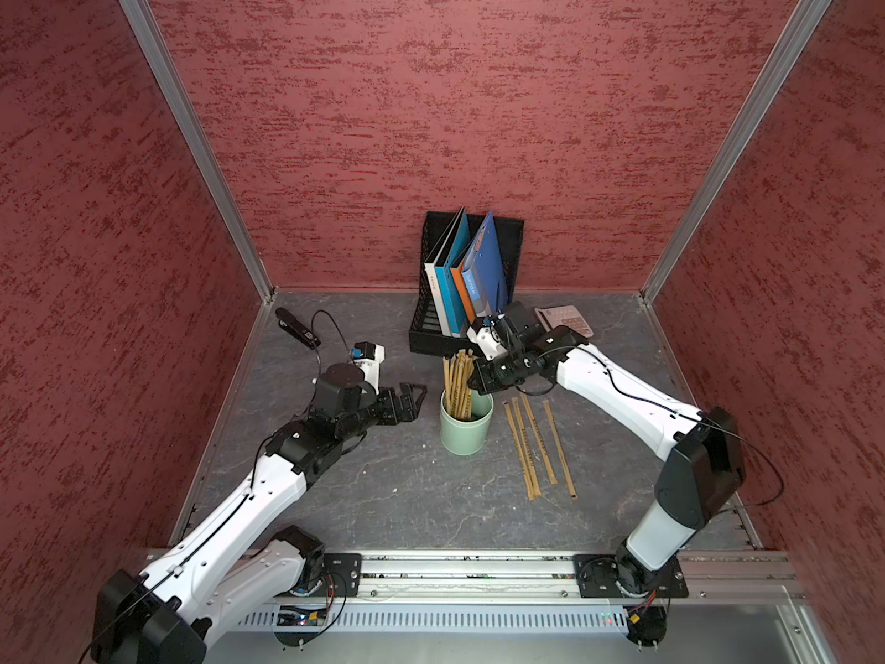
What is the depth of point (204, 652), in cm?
43.7
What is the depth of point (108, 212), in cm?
67.6
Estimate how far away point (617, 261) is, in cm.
117.2
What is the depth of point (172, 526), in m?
0.85
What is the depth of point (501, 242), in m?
1.07
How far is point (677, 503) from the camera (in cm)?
48.2
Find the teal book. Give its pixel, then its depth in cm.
(450, 302), 92.4 cm
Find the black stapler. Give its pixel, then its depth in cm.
(287, 322), 110.9 cm
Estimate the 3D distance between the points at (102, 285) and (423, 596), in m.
0.78
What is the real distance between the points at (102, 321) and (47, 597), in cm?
40.7
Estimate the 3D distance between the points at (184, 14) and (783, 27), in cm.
110.5
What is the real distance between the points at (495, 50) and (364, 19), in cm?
24.7
